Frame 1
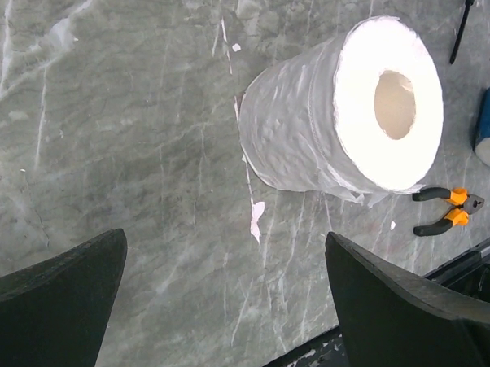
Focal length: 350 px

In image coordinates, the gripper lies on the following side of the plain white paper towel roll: left.
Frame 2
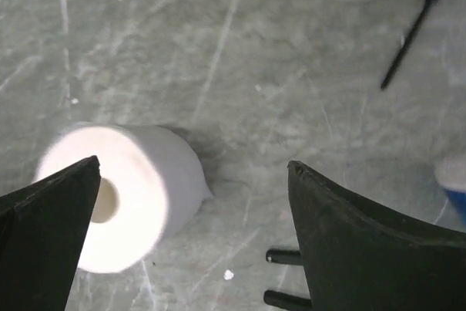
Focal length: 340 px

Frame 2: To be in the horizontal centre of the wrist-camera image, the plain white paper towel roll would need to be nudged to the right.
